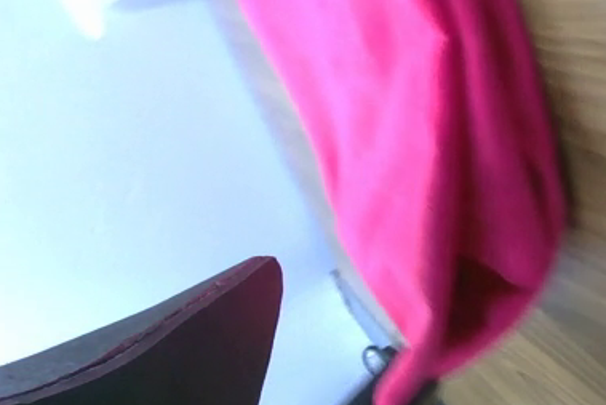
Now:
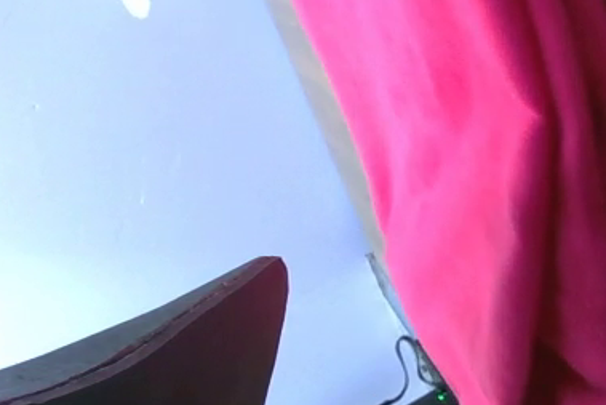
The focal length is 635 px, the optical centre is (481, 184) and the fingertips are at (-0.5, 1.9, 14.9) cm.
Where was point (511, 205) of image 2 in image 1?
[429, 119]
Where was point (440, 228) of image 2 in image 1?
[379, 172]
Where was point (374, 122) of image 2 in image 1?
[320, 97]
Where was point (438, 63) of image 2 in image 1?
[364, 16]
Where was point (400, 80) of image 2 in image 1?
[336, 45]
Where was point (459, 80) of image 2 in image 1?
[383, 29]
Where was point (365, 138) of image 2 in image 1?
[312, 115]
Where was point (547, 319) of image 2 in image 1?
[468, 226]
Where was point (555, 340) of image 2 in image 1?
[476, 245]
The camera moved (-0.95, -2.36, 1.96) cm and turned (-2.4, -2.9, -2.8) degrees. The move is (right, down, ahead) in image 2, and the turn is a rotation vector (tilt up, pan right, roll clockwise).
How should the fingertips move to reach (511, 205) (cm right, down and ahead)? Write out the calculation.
Match in image 1: (429, 119)
Lens distortion: small
With the camera's turn undone = (429, 119) rotated by (2.4, 2.9, 2.8) degrees = (465, 91)
Shift in y = 91 - 205 = -114 px
Pixels from centre = 91 - 184 = -93 px
Depth = (focal length × move down - pixels from centre × move ahead) / shift = (635 × (-2.36) - (-93) × 1.96) / (-114) = (-1498.6 - (-182.28)) / (-114) = -1316.32 / (-114) = 11.5 cm
Right of the camera = (x - centre x) × depth / focal length = (511 - 481) × 11.5 / 635 = 0.5 cm
Down from the camera = (y - centre y) × depth / focal length = (205 - 184) × 11.5 / 635 = 0.4 cm
Offset = (right, down, depth) - fingertips = (0.5, 0.4, 11.5) - (-0.5, 1.9, 14.9) = (1.0, -1.5, -3.4) cm
Between the fingers? no
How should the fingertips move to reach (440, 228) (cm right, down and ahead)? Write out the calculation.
Match in image 1: (379, 172)
Lens distortion: small
With the camera's turn undone = (379, 172) rotated by (2.4, 2.9, 2.8) degrees = (413, 141)
Shift in y = 141 - 228 = -87 px
Pixels from centre = 141 - 184 = -43 px
Depth = (focal length × move down - pixels from centre × move ahead) / shift = (635 × (-2.36) - (-43) × 1.96) / (-87) = (-1498.6 - (-84.28)) / (-87) = -1414.32 / (-87) = 16.3 cm
Right of the camera = (x - centre x) × depth / focal length = (440 - 481) × 16.3 / 635 = -1.1 cm
Down from the camera = (y - centre y) × depth / focal length = (228 - 184) × 16.3 / 635 = 1.1 cm
Offset = (right, down, depth) - fingertips = (-1.1, 1.1, 16.3) - (-0.5, 1.9, 14.9) = (-0.6, -0.8, 1.4) cm
Between the fingers? maybe
